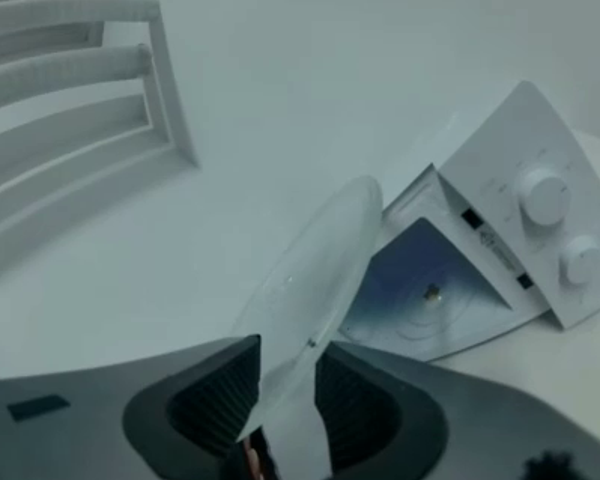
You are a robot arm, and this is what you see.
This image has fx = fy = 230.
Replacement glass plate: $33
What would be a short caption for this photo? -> Gripper holding a clear disc inside a microwave
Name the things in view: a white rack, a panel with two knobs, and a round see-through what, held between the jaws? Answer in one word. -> Plate
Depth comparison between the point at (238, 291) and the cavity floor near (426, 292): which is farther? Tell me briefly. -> the point at (238, 291)
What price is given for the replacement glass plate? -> The replacement glass plate is priced at $33.
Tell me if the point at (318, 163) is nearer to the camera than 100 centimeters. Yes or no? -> yes
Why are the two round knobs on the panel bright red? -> They aren't red; the two knobs are white.
